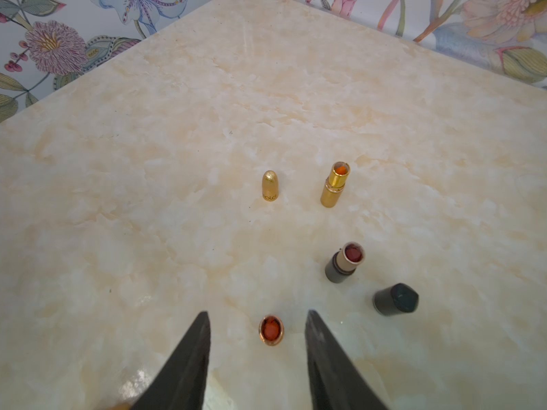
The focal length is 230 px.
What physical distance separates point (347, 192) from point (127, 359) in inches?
10.61

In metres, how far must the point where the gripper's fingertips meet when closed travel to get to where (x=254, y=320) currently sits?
0.129

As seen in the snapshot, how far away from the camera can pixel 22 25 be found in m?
0.325

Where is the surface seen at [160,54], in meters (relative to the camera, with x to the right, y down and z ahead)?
(-0.210, -0.261, 0.402)

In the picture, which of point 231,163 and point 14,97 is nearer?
point 231,163

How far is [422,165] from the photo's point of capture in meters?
0.292

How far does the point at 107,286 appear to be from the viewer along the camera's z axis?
226mm

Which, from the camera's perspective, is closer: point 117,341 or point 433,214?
point 117,341

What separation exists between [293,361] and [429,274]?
0.494ft

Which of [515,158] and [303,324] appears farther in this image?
[515,158]

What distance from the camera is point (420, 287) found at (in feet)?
0.755

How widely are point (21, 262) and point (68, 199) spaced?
0.257 ft

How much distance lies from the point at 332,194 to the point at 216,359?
0.178 metres

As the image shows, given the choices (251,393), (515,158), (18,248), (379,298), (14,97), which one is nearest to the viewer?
(251,393)

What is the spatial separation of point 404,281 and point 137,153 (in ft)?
1.138

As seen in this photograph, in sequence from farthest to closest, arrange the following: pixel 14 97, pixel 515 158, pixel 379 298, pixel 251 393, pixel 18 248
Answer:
pixel 14 97
pixel 515 158
pixel 18 248
pixel 379 298
pixel 251 393

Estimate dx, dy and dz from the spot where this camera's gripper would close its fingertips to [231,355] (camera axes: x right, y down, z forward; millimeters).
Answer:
(-30, 75, 106)

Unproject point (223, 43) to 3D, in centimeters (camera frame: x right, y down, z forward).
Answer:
(-9.5, -28.3, 41.4)

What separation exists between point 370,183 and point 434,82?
0.210 m

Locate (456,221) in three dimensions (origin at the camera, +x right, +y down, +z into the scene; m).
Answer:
(0.193, 0.015, 0.260)

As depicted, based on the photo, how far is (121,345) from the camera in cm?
20.4

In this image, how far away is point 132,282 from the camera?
0.228 meters

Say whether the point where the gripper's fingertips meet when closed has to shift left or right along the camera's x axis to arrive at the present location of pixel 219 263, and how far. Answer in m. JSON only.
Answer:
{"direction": "left", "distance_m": 0.050}

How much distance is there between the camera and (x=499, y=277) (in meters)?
0.235

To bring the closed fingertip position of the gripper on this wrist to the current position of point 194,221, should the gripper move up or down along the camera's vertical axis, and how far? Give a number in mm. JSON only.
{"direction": "up", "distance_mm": 30}

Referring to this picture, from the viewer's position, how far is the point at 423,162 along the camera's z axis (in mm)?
294

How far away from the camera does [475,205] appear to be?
269 millimetres
